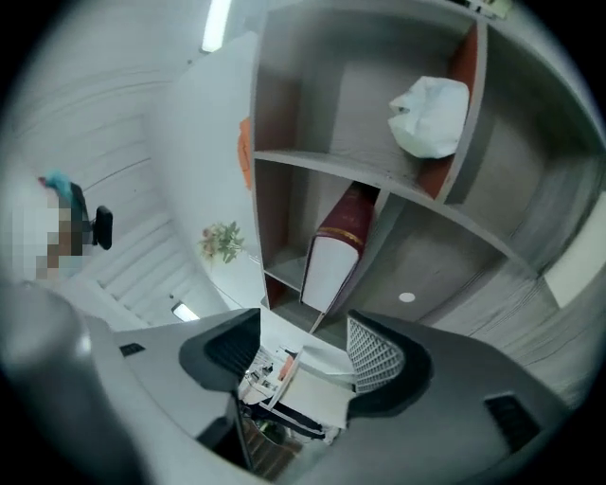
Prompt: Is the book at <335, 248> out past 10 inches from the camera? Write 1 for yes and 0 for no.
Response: 0

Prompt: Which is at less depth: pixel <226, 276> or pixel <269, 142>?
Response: Pixel <269, 142>.

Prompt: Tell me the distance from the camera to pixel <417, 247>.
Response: Roughly 11.6 inches.

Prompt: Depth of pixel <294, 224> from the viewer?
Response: Roughly 17.2 inches.

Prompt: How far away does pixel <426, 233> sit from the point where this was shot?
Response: Roughly 10.5 inches.

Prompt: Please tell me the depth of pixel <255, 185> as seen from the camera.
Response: Roughly 10.0 inches.

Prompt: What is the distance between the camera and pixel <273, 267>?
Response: Roughly 17.0 inches.

